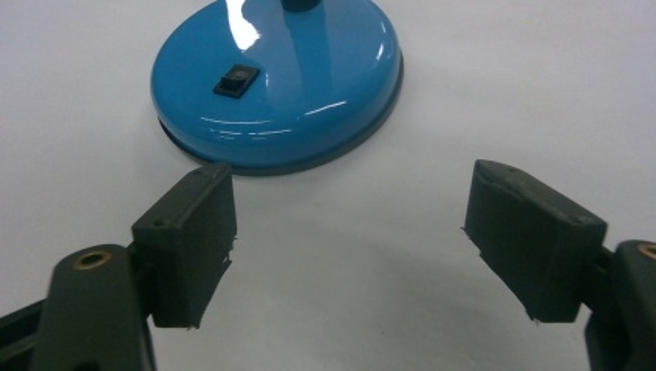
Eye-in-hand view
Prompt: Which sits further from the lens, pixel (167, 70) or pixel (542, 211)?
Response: pixel (167, 70)

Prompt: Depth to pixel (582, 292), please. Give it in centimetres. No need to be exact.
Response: 7

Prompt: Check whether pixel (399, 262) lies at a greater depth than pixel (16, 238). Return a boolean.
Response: False

